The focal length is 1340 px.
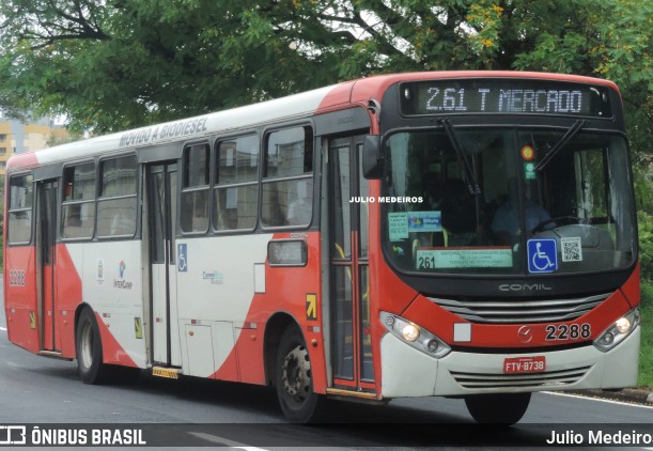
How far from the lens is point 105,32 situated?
24.0 m

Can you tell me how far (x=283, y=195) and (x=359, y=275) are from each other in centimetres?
172

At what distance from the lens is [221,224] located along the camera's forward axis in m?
14.2

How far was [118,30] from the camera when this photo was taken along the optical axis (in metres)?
23.0

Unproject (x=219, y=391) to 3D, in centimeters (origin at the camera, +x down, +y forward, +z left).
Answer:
(208, 1685, 134)

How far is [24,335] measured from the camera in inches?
792

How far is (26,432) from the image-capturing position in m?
12.3

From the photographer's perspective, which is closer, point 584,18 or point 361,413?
point 361,413

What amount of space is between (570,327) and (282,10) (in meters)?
11.2

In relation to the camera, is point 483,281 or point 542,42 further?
point 542,42

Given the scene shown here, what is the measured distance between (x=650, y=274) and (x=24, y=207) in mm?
28027

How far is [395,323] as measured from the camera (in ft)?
35.9

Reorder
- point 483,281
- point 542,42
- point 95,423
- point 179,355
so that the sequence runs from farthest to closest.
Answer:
1. point 542,42
2. point 179,355
3. point 95,423
4. point 483,281

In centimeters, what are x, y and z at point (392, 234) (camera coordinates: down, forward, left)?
(7, 1104, -54)

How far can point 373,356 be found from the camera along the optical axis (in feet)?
36.4

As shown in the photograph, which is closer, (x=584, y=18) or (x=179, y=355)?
(x=179, y=355)

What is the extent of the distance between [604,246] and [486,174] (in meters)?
1.24

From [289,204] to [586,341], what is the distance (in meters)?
3.21

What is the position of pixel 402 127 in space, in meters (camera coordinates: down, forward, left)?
(-0.81, 11.13, -0.63)

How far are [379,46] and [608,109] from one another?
8661 millimetres

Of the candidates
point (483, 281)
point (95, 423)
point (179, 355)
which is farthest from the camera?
point (179, 355)

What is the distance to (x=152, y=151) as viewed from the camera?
16.0 meters

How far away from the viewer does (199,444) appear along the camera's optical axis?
1132 cm
